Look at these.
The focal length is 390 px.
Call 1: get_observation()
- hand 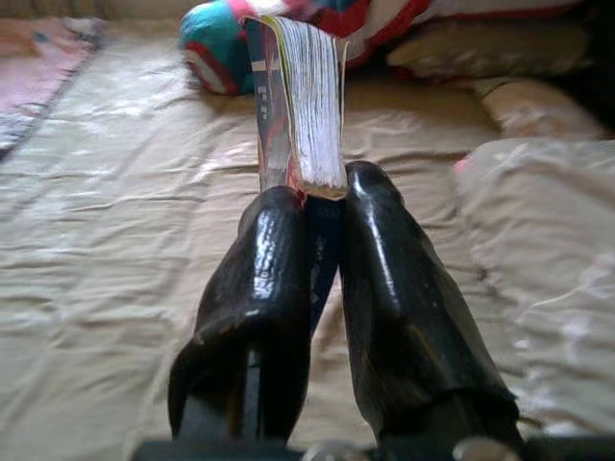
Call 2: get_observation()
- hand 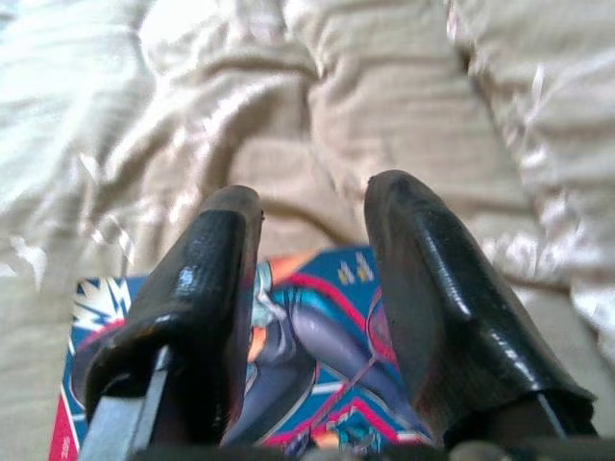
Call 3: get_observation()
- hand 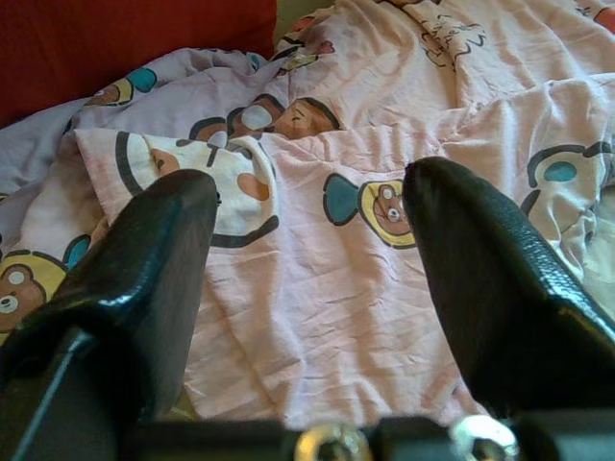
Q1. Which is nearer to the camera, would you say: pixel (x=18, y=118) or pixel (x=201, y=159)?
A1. pixel (x=201, y=159)

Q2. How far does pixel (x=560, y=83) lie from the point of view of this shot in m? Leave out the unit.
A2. 0.413

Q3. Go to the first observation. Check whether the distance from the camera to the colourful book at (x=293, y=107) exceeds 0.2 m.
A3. Nope.

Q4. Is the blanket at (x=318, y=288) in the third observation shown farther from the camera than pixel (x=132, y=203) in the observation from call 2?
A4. Yep.

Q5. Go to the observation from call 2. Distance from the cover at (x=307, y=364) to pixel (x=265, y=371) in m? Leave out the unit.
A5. 0.022

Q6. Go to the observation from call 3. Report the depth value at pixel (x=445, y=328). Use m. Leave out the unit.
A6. 0.085

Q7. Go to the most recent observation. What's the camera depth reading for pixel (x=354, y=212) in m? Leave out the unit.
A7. 0.366

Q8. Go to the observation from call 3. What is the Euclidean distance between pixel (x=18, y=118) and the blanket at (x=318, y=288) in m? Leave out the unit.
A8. 0.378

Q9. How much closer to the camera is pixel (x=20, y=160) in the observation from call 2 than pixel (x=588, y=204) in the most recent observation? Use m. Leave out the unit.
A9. 0.062

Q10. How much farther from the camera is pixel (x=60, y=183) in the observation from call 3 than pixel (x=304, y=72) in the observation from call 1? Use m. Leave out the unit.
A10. 0.220

